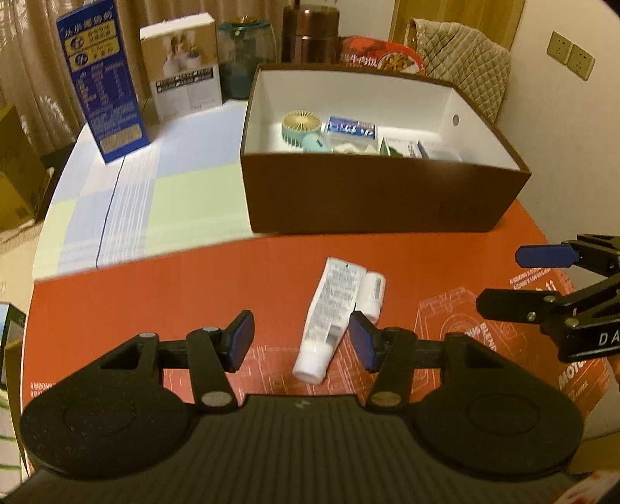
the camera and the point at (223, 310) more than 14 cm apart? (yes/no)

Yes.

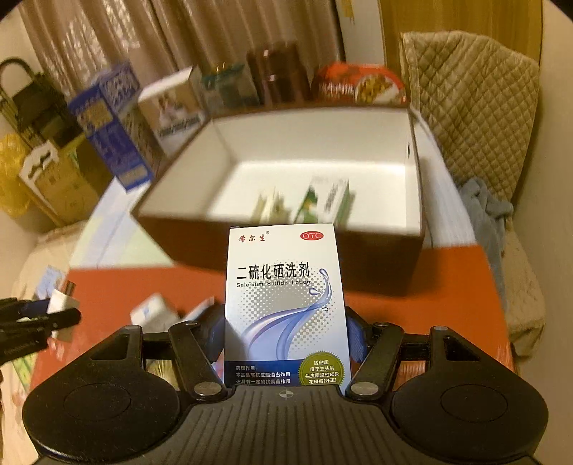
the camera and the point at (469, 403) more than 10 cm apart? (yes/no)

No.

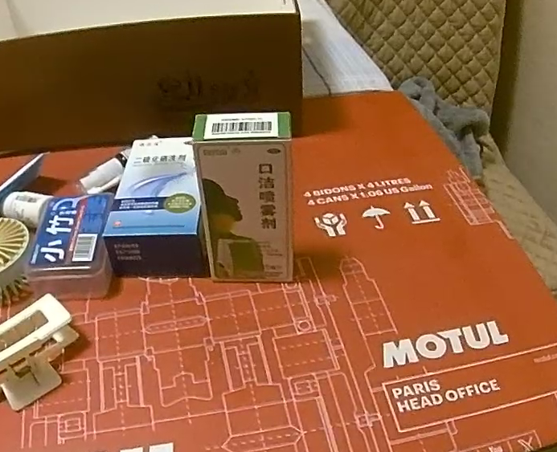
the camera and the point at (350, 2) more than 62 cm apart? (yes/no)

Yes.

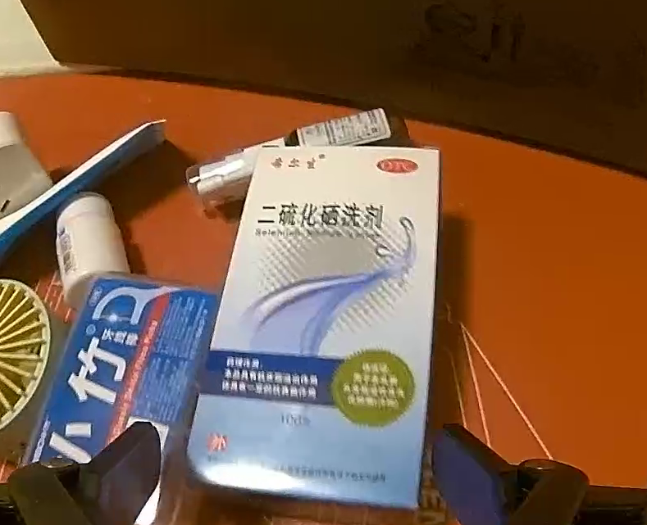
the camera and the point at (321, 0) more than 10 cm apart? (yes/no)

Yes.

